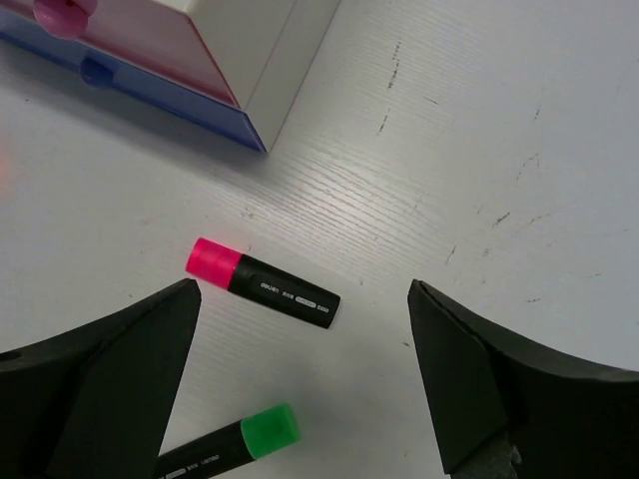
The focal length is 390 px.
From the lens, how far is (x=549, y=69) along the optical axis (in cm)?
27.9

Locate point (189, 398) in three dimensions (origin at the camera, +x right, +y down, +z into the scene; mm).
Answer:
(-91, 107, 271)

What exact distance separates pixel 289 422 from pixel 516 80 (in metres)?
0.286

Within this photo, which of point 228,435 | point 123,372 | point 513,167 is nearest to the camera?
point 123,372

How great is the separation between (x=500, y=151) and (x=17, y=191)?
1.150ft

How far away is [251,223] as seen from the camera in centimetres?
27.7

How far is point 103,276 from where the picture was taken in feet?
0.909

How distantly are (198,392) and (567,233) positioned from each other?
0.281m

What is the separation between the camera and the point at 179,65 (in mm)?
172

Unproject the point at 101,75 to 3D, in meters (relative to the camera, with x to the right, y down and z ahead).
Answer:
(-0.137, -0.107, 0.243)

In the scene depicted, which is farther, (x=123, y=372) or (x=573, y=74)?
(x=573, y=74)

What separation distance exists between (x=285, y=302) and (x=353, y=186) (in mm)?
94

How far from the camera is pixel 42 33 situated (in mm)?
223

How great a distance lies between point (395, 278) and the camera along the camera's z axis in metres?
0.272

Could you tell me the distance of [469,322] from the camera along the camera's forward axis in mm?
100

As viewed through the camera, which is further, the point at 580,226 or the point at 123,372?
the point at 580,226

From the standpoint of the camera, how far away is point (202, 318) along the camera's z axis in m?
0.274

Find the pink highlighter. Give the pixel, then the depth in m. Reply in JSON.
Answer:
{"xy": [263, 283], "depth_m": 0.259}
